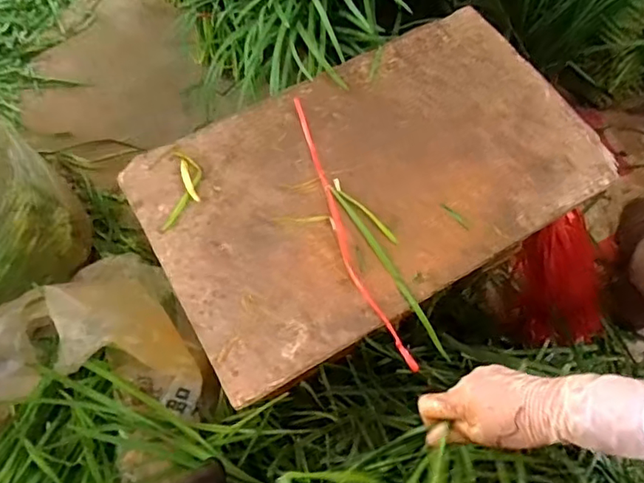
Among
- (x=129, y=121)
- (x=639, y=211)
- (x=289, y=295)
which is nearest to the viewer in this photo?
(x=289, y=295)

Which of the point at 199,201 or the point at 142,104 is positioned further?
the point at 142,104

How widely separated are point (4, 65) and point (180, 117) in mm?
402

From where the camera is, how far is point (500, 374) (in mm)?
482

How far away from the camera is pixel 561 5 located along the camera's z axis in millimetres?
756

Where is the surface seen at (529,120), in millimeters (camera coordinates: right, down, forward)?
(238, -139, 624)

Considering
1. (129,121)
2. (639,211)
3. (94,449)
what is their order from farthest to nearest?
(129,121), (639,211), (94,449)

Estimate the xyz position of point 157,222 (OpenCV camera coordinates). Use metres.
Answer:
(-0.168, -0.019, 0.575)

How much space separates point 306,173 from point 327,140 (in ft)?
0.165

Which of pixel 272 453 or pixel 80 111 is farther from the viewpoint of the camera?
pixel 80 111

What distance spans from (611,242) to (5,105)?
1130 millimetres

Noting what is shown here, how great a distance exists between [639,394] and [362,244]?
27.5 cm

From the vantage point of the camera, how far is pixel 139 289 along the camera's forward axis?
797mm

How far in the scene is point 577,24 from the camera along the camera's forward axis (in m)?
0.763

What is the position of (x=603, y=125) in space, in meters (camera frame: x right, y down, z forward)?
(0.512, -0.210, 0.981)

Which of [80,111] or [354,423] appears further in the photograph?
[80,111]

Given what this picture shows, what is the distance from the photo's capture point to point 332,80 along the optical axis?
656mm

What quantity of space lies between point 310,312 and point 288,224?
9.8 centimetres

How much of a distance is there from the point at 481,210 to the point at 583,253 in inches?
5.78

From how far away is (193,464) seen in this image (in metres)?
0.670

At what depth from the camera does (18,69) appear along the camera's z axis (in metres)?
1.141

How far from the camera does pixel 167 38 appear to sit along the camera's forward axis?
3.740 ft

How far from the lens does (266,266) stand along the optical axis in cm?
55.4
